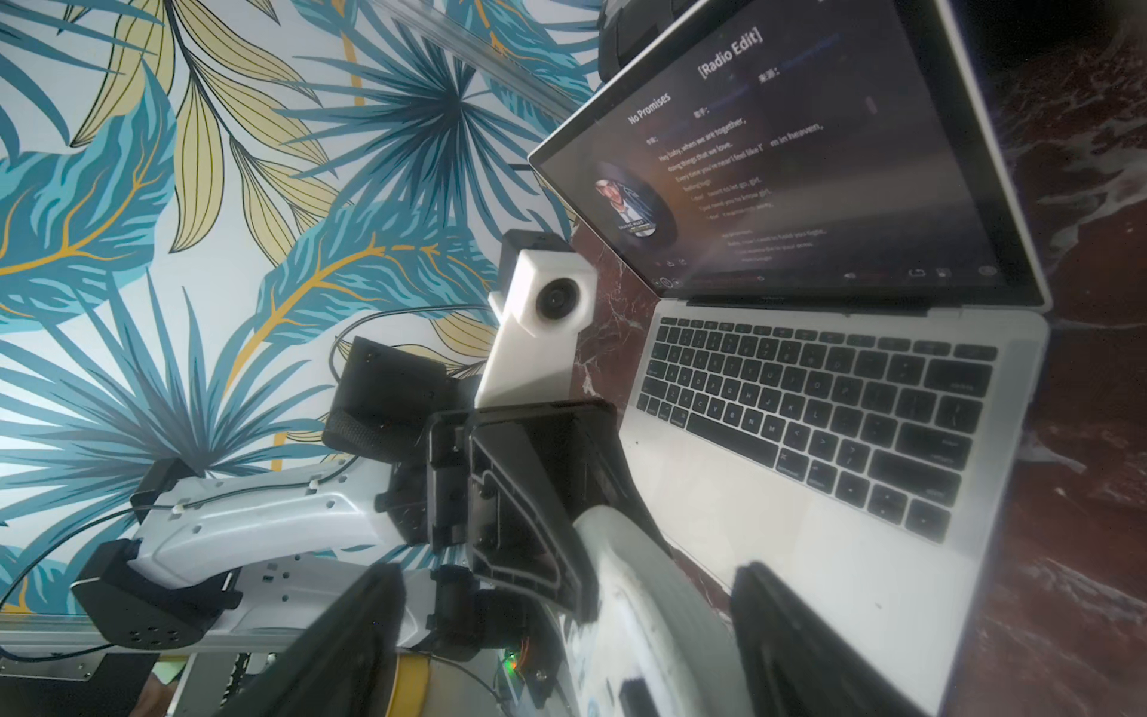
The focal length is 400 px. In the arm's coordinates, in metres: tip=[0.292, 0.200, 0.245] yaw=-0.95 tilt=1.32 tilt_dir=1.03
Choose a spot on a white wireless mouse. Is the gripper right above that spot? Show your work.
White wireless mouse: at (646, 609)
Spot straight below the gripper: (652, 592)
Offset right in the picture ≈ 0.000 m
Offset up in the picture ≈ -0.004 m
Picture right, in the arm's axes = (cos(yaw), sin(yaw)) = (cos(-0.95), sin(-0.95)) = (0.582, -0.813)
Picture up, in the arm's axes = (-sin(yaw), cos(yaw)) = (0.813, 0.582)
Move = offset right * picture right + offset up * picture up = 0.000 * (0.582, -0.813) + (-0.004) * (0.813, 0.582) = (-0.003, -0.002) m
New position = tip + move = (0.292, 0.200) + (-0.003, -0.002) = (0.289, 0.198) m
Distance to move = sqrt((-0.003)^2 + (-0.002)^2) = 0.004 m
Lined up (within 0.02 m)? 0.004 < 0.02, so yes
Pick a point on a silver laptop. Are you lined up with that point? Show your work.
Silver laptop: at (806, 558)
Spot straight below the gripper: (652, 592)
Offset right in the picture ≈ -0.069 m (as if seen from straight overhead; perspective puts the point's pixel right of the landing spot)
Offset up in the picture ≈ 0.041 m
Picture right, in the arm's axes = (cos(yaw), sin(yaw)) = (cos(-0.95), sin(-0.95)) = (0.582, -0.813)
Picture up, in the arm's axes = (-sin(yaw), cos(yaw)) = (0.813, 0.582)
Move = offset right * picture right + offset up * picture up = -0.069 * (0.582, -0.813) + 0.041 * (0.813, 0.582) = (-0.007, 0.080) m
New position = tip + move = (0.292, 0.200) + (-0.007, 0.080) = (0.285, 0.280) m
Distance to move = sqrt((-0.007)^2 + 0.080^2) = 0.080 m
Lined up (within 0.02 m)? 0.080 >= 0.02, so no
